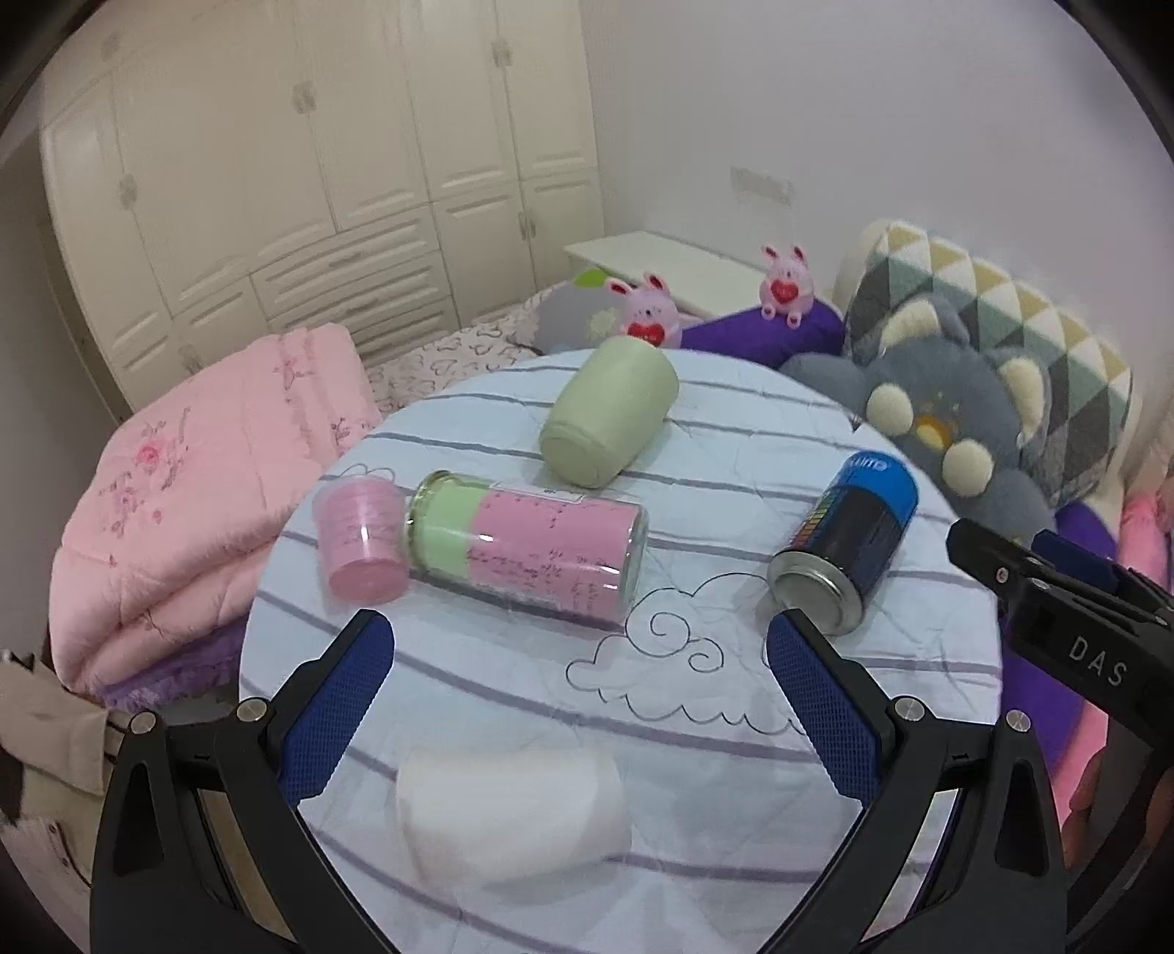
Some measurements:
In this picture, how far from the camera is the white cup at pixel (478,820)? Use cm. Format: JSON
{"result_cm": 12.8}
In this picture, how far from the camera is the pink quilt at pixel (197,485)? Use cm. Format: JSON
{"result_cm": 65.4}
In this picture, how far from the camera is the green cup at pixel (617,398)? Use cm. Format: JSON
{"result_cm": 31.3}
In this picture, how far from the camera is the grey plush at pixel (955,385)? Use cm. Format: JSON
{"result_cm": 55.0}
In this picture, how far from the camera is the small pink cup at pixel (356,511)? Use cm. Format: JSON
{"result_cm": 26.5}
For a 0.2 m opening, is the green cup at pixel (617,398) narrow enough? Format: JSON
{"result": true}
